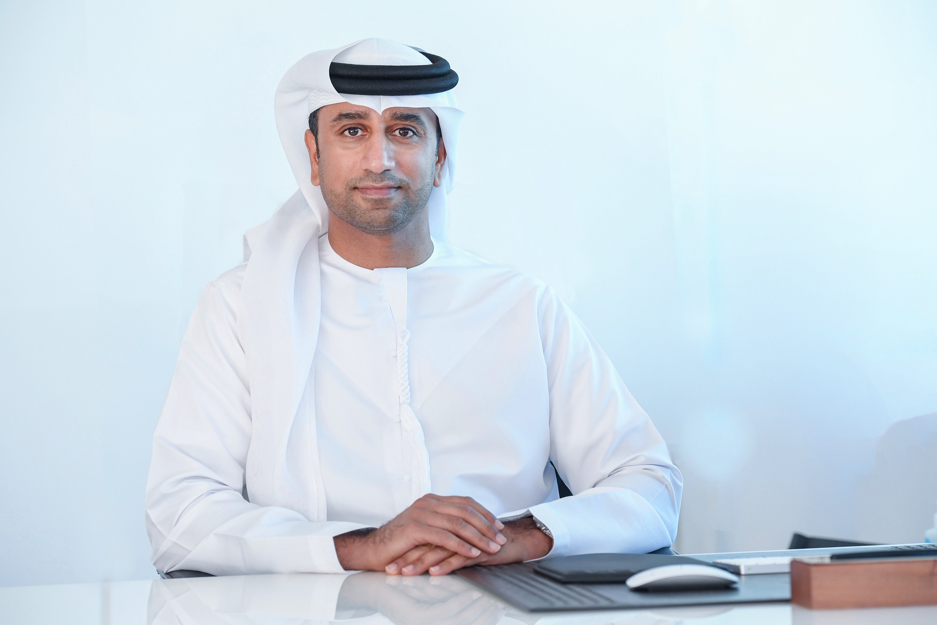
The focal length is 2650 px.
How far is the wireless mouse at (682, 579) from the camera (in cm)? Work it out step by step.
Endpoints: (625, 580), (738, 577)
Physical size ≈ 11.3 cm
Size in the image = √((738 − 625)² + (580 − 577)²) = 113 px
Distance = focal length × physical size ÷ size in the image = 2650 × 11.3 ÷ 113 = 265.0 cm
